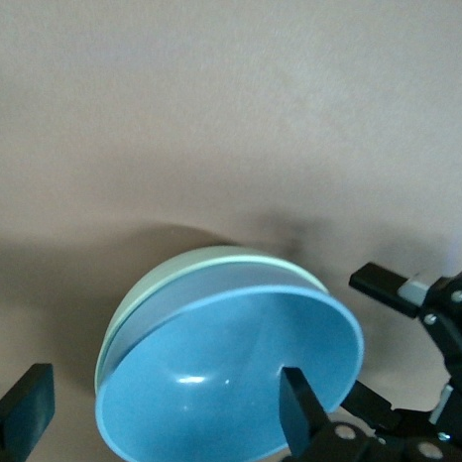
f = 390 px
> The blue bowl at x=227, y=388: how wide?
A. 3.0 cm B. 6.1 cm C. 1.4 cm D. 12.4 cm
D
> camera to the green bowl at x=213, y=255 distance pls
A. 9.1 cm B. 19.0 cm
B
> How far does the camera sit from the blue bowl at x=227, y=388?
A. 12.4 cm B. 102.4 cm C. 50.6 cm D. 25.0 cm
D
